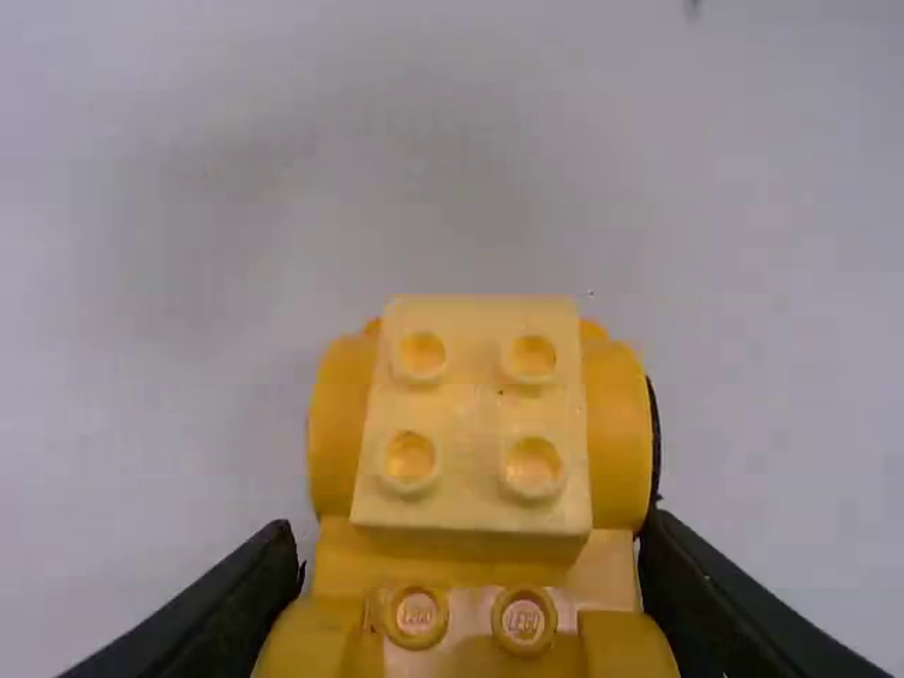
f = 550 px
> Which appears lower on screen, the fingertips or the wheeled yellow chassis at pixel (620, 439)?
The fingertips are lower in the picture.
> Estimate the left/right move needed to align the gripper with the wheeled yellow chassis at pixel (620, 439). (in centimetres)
About 2.3 centimetres to the right.
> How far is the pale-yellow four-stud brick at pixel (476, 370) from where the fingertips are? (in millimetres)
About 34 millimetres straight-line.
